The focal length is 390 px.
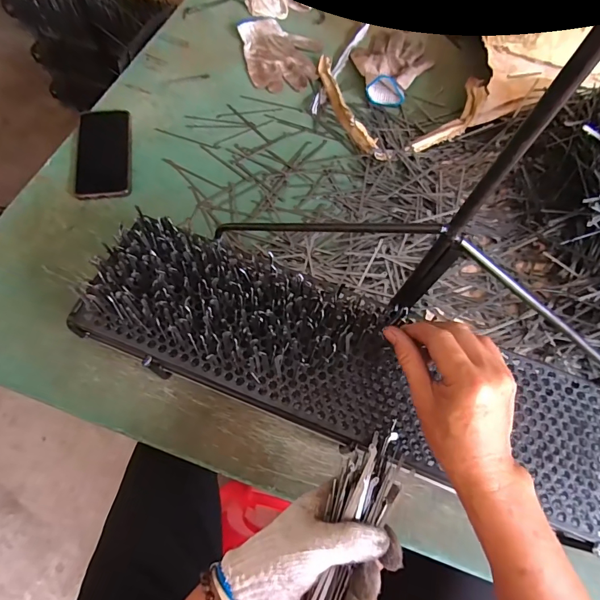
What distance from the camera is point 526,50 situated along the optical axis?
70.2 centimetres

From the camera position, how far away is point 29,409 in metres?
1.011

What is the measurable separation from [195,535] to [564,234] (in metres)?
0.628

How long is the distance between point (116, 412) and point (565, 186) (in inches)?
26.75

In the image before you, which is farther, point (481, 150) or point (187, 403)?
point (481, 150)

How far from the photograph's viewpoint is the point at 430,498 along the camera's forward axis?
1.341ft

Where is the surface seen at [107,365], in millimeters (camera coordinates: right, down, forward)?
(-224, 77, 450)

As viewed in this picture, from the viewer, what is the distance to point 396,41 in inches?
28.67

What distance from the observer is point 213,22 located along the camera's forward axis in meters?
0.728

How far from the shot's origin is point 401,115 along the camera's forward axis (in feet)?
2.158

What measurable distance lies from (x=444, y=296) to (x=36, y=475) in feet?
3.477

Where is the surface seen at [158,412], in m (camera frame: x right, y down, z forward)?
(-0.157, 0.126, 0.430)

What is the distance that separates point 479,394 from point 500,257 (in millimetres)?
362

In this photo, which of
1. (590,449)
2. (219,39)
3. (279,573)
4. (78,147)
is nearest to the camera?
(279,573)

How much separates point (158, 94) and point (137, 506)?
0.626 metres

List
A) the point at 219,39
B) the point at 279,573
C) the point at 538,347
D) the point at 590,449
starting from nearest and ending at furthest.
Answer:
the point at 279,573 < the point at 590,449 < the point at 538,347 < the point at 219,39

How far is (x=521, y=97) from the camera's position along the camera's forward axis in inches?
24.30

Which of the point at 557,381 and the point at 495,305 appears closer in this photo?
the point at 557,381

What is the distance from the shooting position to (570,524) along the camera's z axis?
1.098 ft

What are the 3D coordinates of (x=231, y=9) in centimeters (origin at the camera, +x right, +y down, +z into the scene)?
(-13.2, -55.9, 74.3)

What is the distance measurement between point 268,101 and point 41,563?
1.082 m

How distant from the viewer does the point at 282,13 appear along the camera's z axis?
74.8cm
